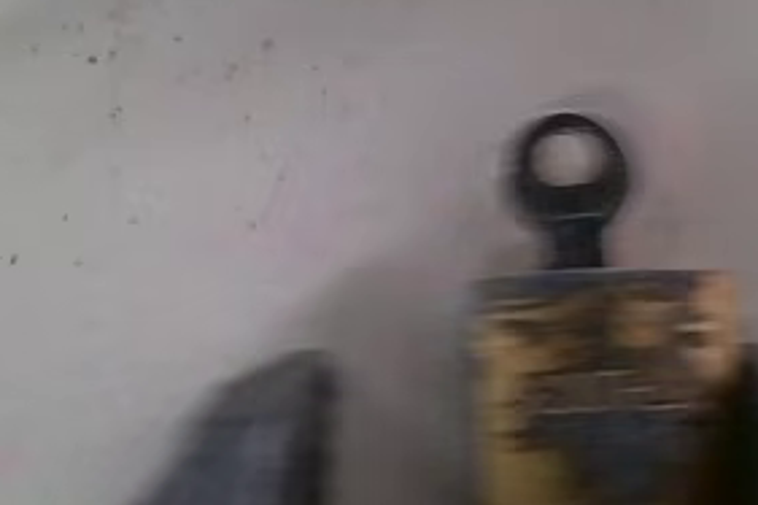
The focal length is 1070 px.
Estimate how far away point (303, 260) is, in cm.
11.1
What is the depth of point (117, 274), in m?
0.112
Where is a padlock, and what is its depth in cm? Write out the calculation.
Pixel: (605, 365)
Opposite edges: (478, 429), (724, 429)
Size in the image = 724 - 478 = 246 px
Physical size: about 2.2 cm
Depth = focal length * physical size / size in the image = 1070 * 2.2 / 246 = 9.6 cm
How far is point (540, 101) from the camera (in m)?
0.111
